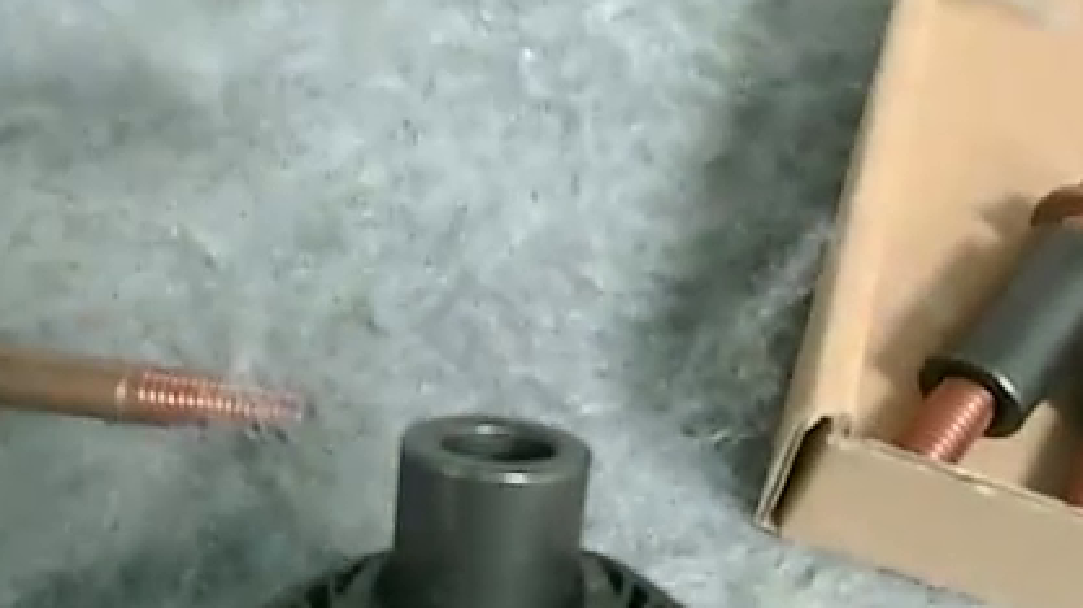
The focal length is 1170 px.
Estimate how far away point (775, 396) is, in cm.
18.8
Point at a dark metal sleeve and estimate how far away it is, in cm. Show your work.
Location: (1066, 279)
Edges: (993, 298), (1069, 361)
Size in pixels = sqrt((1069 - 993)**2 + (361 - 298)**2) = 99 px
True size ~ 1.4 cm
Distance from the camera = focal length * true size / size in pixels = 1170 * 1.4 / 99 = 16.5 cm
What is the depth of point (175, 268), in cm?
19.8
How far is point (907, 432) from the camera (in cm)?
17.4
